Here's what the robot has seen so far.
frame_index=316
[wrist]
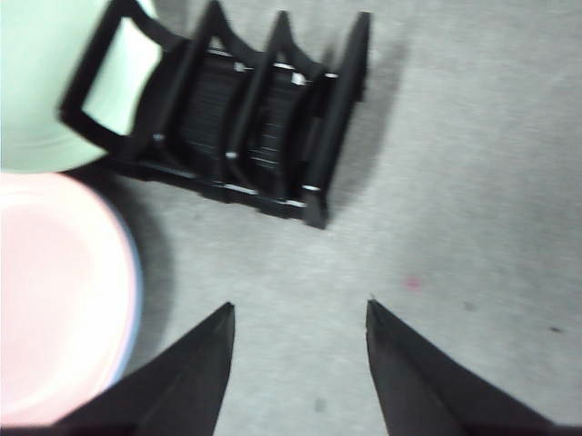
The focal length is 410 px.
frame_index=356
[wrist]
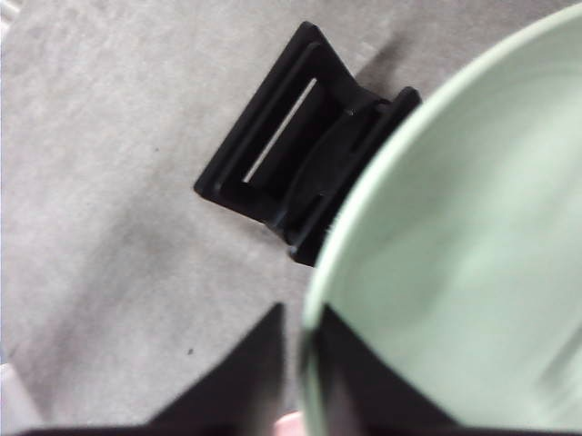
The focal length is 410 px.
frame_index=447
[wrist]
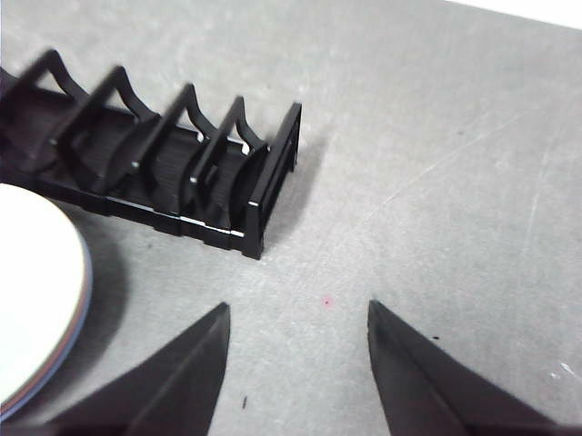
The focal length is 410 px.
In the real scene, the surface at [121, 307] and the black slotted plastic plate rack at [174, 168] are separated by 14 centimeters, point to point.
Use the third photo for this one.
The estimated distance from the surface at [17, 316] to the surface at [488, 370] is 36 centimeters.
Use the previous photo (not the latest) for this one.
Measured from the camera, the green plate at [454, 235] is 14 centimeters away.
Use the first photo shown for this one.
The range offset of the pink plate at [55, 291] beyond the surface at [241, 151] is 6 centimeters.
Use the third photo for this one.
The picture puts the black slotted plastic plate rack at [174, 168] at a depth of 40 centimeters.
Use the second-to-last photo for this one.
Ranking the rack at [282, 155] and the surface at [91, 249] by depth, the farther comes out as the surface at [91, 249].
